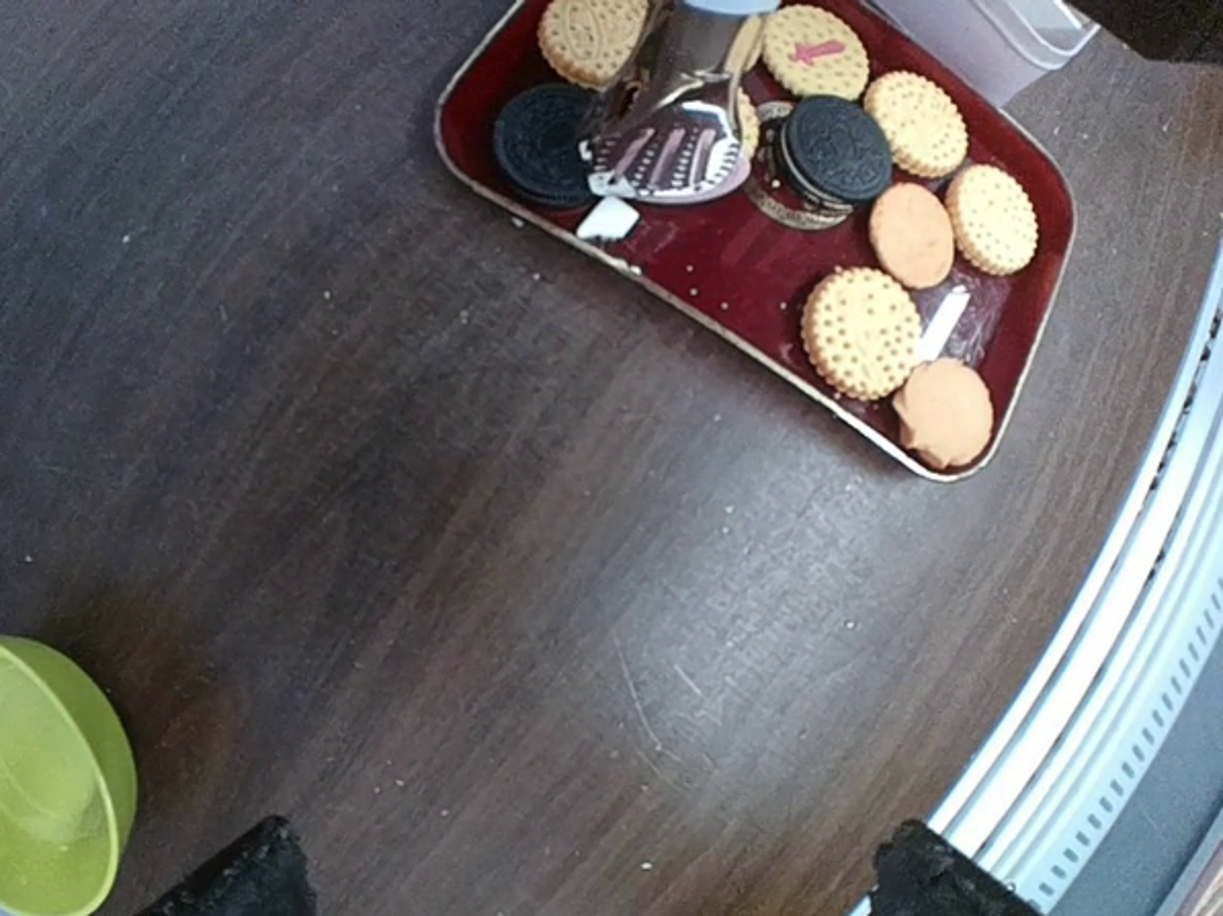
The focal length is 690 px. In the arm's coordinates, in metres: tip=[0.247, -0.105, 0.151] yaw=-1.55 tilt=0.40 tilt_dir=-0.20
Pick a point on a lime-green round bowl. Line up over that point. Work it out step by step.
Lime-green round bowl: pixel (23, 767)
Where the gripper would land: (552, 651)
Offset right in the image ≈ -0.219 m
Offset up in the image ≈ -0.055 m
Image right, in the arm's axes = (cos(yaw), sin(yaw)) = (cos(-1.55), sin(-1.55)) = (0.021, -1.000)
Image up, in the arm's axes = (-sin(yaw), cos(yaw)) = (1.000, 0.021)
Move = offset right × image right + offset up × image up = -0.219 × (0.021, -1.000) + (-0.055) × (1.000, 0.021) = (-0.060, 0.218) m
Target = tip + move = (0.247, -0.105) + (-0.060, 0.218) = (0.187, 0.113) m
Length of the move = √((-0.060)² + 0.218²) = 0.226 m
Lined up to begin with (within 0.02 m)? 0.226 ≥ 0.02, so no
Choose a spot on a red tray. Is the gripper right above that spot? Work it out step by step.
Red tray: pixel (720, 261)
Where the gripper would land: (552, 651)
Offset right in the image ≈ 0.059 m
Offset up in the image ≈ 0.138 m
Image right, in the arm's axes = (cos(yaw), sin(yaw)) = (cos(-1.55), sin(-1.55)) = (0.021, -1.000)
Image up, in the arm's axes = (-sin(yaw), cos(yaw)) = (1.000, 0.021)
Move = offset right × image right + offset up × image up = 0.059 × (0.021, -1.000) + 0.138 × (1.000, 0.021) = (0.139, -0.056) m
Target = tip + move = (0.247, -0.105) + (0.139, -0.056) = (0.386, -0.161) m
Length of the move = √(0.139² + (-0.056)²) = 0.150 m
Lined up (within 0.02 m)? 0.150 ≥ 0.02, so no
